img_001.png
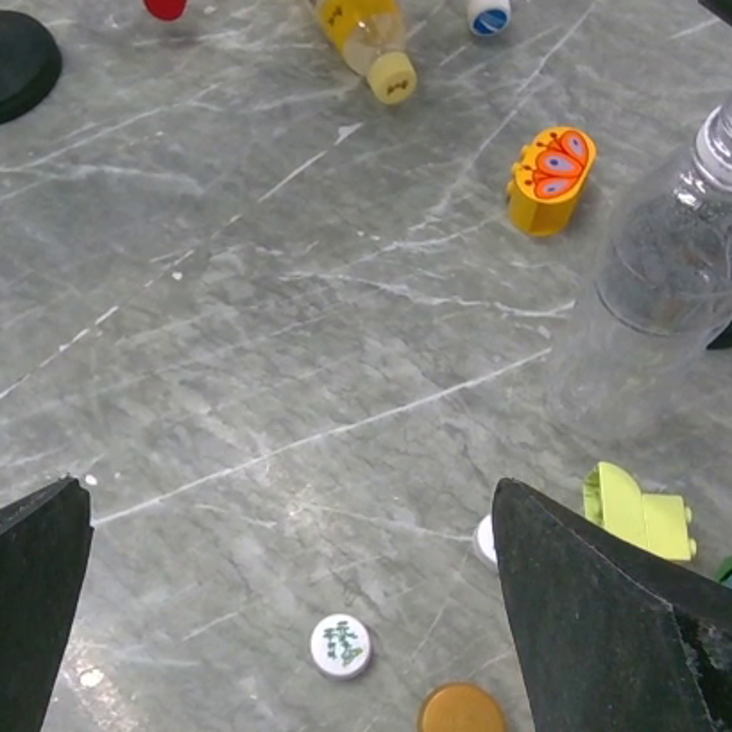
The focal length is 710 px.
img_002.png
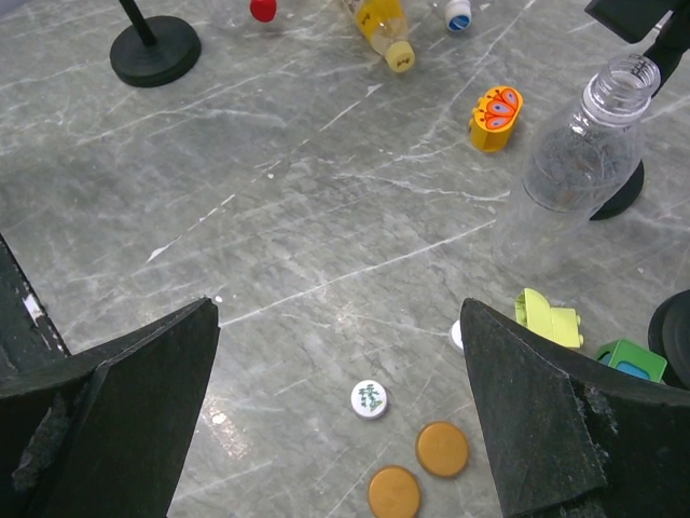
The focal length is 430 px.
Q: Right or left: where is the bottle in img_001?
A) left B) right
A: B
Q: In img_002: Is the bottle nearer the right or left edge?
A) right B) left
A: A
